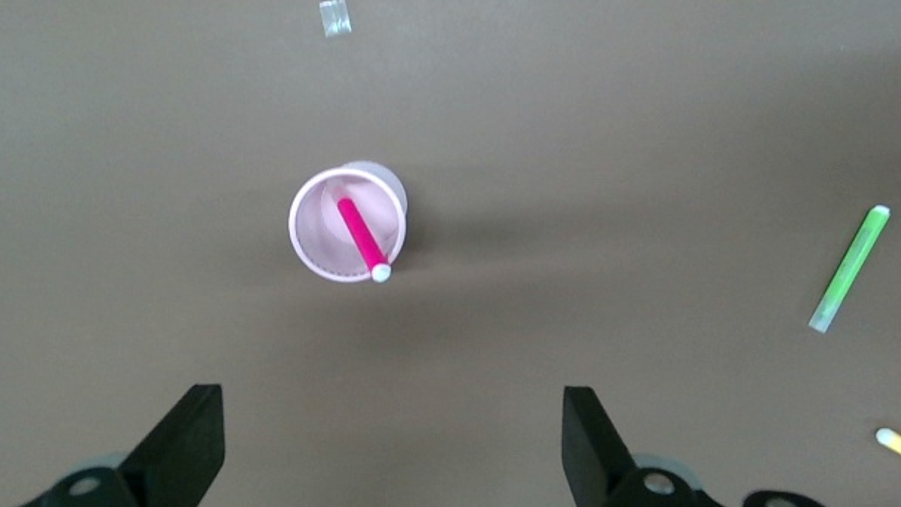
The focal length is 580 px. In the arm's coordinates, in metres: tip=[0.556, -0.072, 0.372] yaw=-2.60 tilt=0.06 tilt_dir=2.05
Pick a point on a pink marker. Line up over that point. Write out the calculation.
Pink marker: at (375, 260)
Going straight down, the gripper lands at: (422, 187)
Offset right in the image ≈ -0.034 m
Offset up in the image ≈ -0.039 m
Image right, in the arm's axes = (cos(yaw), sin(yaw)) = (cos(-2.60), sin(-2.60)) = (-0.857, -0.516)
Image up, in the arm's axes = (-sin(yaw), cos(yaw)) = (0.516, -0.857)
Move = offset right * image right + offset up * image up = -0.034 * (-0.857, -0.516) + (-0.039) * (0.516, -0.857) = (0.009, 0.051) m
Goal = tip + move = (0.556, -0.072) + (0.009, 0.051) = (0.565, -0.021) m
Distance to move = sqrt(0.009^2 + 0.051^2) = 0.052 m
Lined up to begin with (within 0.02 m)? 0.052 >= 0.02, so no
